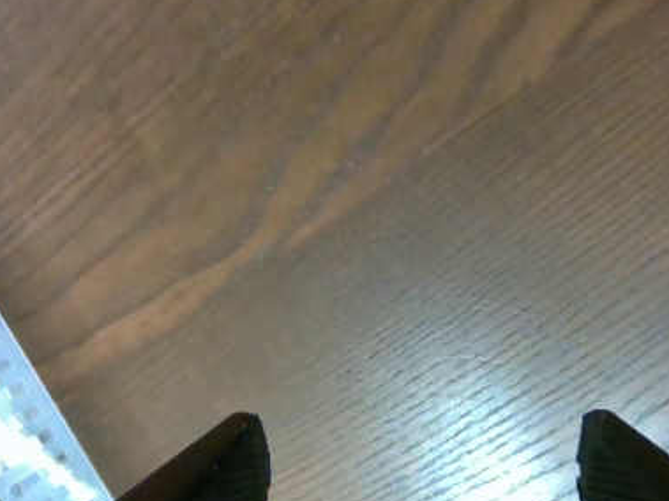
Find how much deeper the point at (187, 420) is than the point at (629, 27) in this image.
About 92 mm.

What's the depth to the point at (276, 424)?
About 284 mm.

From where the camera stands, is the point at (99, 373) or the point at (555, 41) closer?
The point at (555, 41).

